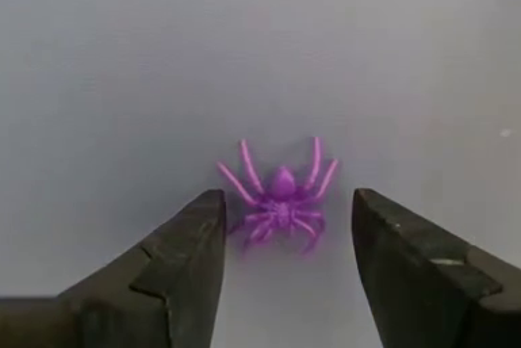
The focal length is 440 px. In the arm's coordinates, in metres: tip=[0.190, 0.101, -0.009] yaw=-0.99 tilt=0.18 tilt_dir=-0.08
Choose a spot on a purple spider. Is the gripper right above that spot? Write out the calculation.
Purple spider: pixel (279, 197)
Spot straight below the gripper: (286, 215)
Gap right in the image ≈ -0.002 m
Gap up in the image ≈ 0.005 m
Image right, in the arm's axes = (cos(yaw), sin(yaw)) = (cos(-0.99), sin(-0.99)) = (0.549, -0.836)
Image up, in the arm's axes = (-sin(yaw), cos(yaw)) = (0.836, 0.549)
Move = gap right * image right + gap up * image up = -0.002 * (0.549, -0.836) + 0.005 * (0.836, 0.549) = (0.003, 0.004) m
Goal = tip + move = (0.190, 0.101) + (0.003, 0.004) = (0.193, 0.105) m
Distance to move = sqrt(0.003^2 + 0.004^2) = 0.005 m
Lined up (within 0.02 m)? 0.005 < 0.02, so yes
